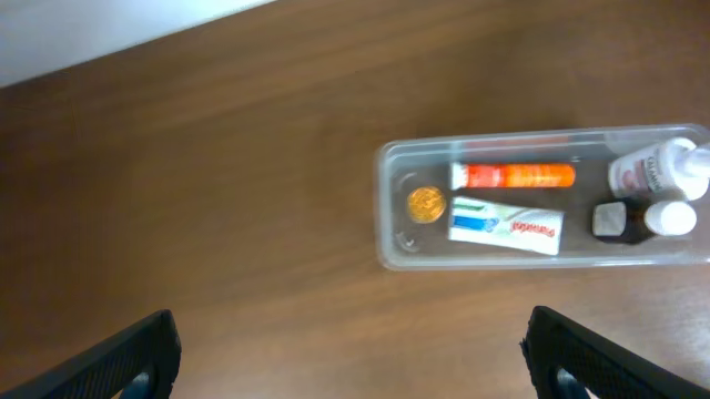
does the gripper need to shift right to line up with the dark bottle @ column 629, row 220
Yes.
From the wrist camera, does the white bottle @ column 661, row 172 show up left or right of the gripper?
Looks like right.
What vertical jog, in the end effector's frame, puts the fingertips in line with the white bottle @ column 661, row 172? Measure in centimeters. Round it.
Move 5 centimeters down.
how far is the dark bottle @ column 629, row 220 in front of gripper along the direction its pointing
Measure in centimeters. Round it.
Around 25 centimeters forward.
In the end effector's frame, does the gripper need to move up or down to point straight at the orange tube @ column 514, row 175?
Move down.
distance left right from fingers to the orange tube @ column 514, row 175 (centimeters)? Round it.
About 18 centimeters right.
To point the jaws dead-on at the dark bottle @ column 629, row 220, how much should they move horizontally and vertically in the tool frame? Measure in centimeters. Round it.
Move 28 centimeters right and 10 centimeters down.
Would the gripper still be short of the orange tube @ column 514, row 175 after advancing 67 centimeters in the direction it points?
No.
